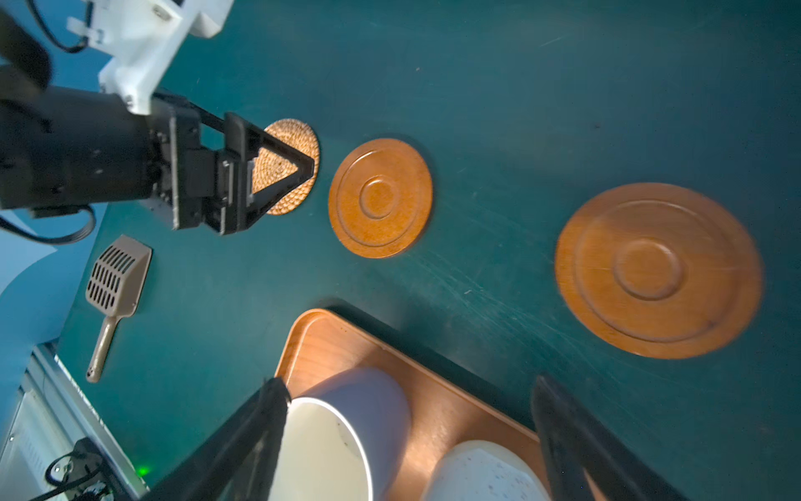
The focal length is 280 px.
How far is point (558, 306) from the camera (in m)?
0.212
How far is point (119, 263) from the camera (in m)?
0.391
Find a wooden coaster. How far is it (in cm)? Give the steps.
Pixel: (660, 263)
Opposite edges: (648, 356), (669, 185)
Size in the image = sqrt((669 - 648)^2 + (356 - 185)^2) = 172 px
Actual size ≈ 10.9 cm
Depth = focal length * actual size / size in the image = 280 * 10.9 / 172 = 17.7 cm
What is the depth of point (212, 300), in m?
0.345
